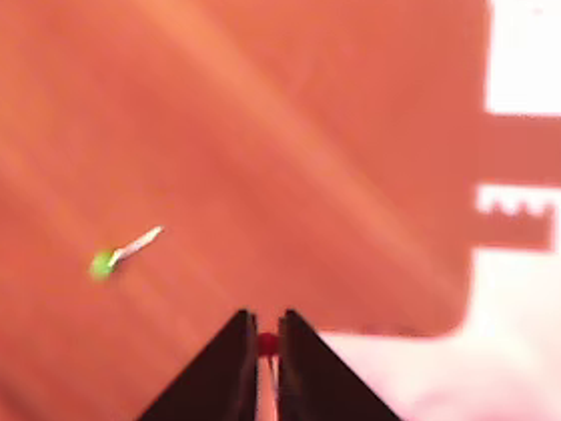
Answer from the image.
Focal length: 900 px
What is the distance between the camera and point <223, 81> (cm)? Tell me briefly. The z-distance from the camera to point <223, 81> is 14.7 cm.
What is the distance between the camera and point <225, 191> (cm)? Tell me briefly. The z-distance from the camera to point <225, 191> is 15.4 cm.
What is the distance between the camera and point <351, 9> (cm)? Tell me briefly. The z-distance from the camera to point <351, 9> is 14.1 cm.
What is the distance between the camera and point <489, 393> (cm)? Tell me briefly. The z-distance from the camera to point <489, 393> is 16.5 cm.
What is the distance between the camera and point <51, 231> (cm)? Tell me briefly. The z-distance from the camera to point <51, 231> is 16.0 cm.
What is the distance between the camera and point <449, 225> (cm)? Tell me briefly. The z-distance from the camera to point <449, 225> is 15.4 cm.
